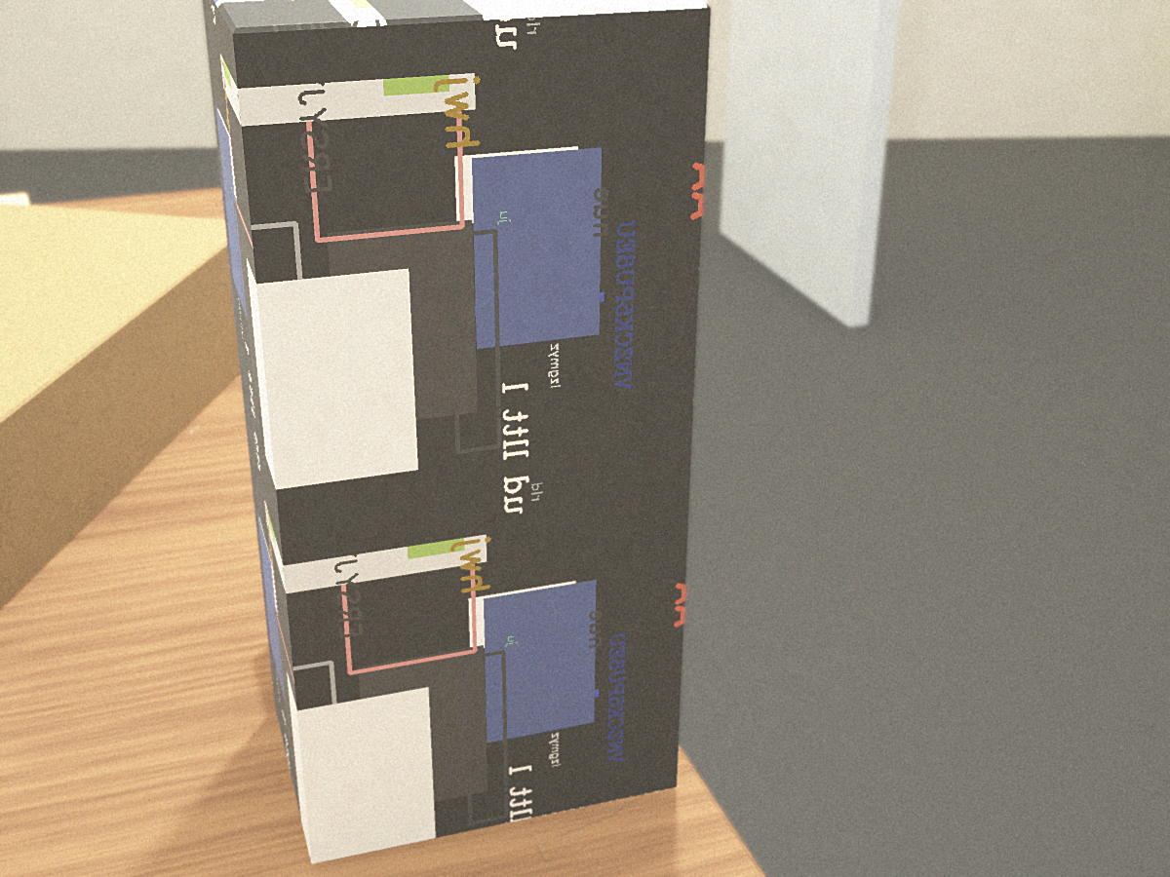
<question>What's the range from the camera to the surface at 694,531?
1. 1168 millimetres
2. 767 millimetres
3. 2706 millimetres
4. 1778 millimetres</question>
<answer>4. 1778 millimetres</answer>
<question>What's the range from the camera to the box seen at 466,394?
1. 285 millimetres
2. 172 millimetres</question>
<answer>1. 285 millimetres</answer>
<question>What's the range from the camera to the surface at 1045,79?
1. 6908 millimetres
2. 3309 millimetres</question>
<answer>2. 3309 millimetres</answer>
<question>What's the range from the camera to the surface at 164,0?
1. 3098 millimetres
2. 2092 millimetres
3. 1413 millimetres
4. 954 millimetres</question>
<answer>1. 3098 millimetres</answer>
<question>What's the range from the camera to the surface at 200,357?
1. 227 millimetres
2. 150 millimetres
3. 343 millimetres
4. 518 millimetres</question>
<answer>4. 518 millimetres</answer>
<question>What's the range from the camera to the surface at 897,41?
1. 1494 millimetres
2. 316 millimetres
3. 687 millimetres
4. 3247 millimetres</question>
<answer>4. 3247 millimetres</answer>
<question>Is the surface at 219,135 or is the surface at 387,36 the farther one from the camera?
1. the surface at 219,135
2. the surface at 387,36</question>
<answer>1. the surface at 219,135</answer>
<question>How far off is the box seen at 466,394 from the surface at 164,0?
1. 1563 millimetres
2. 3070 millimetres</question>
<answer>2. 3070 millimetres</answer>
